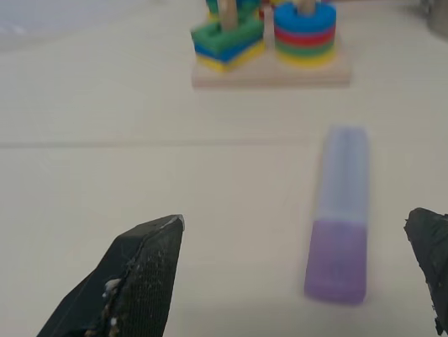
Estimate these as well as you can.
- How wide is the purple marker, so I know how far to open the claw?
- about 1.0 inches
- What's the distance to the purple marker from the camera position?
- about 5.6 inches
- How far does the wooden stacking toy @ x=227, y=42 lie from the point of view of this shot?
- about 10.1 inches
